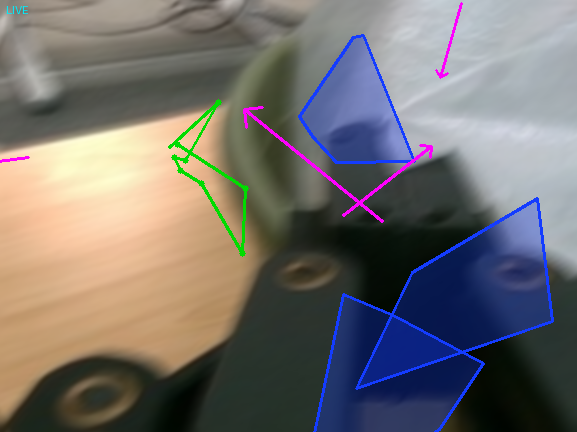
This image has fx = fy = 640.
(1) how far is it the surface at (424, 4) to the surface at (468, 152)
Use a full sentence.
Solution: The segment joining the surface at (424, 4) and the surface at (468, 152) has a length of 0.2 feet.
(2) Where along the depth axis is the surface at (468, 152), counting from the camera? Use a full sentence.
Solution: Looking through the camera, the surface at (468, 152) is about 0.4 feet away.
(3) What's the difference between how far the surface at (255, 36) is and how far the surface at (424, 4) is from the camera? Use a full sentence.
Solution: The distance from the camera to the surface at (255, 36) exceeds that to the surface at (424, 4) by 6.3 feet.
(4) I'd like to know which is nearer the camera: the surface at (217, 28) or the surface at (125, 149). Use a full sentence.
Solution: When the surface at (217, 28) and the surface at (125, 149) are compared by distance to the camera, the closer is the surface at (125, 149).
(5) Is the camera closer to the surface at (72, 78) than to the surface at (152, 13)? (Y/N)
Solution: Y
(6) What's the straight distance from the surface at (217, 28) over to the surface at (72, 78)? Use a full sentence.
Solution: Taking depth into account, the surface at (217, 28) and the surface at (72, 78) are 1.8 feet apart.
